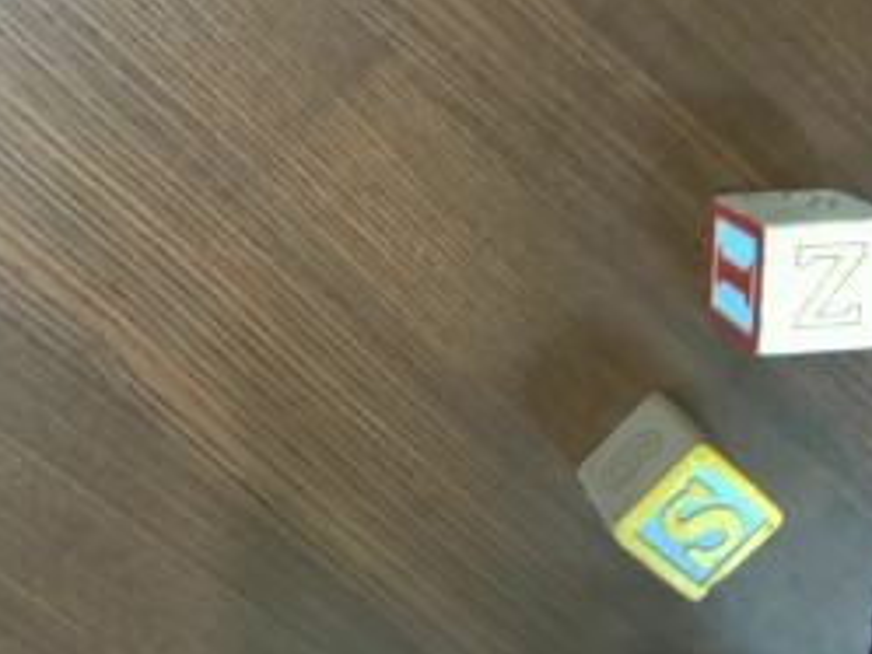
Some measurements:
In reality, the yellow cube at (688, 515) is 4cm wide.
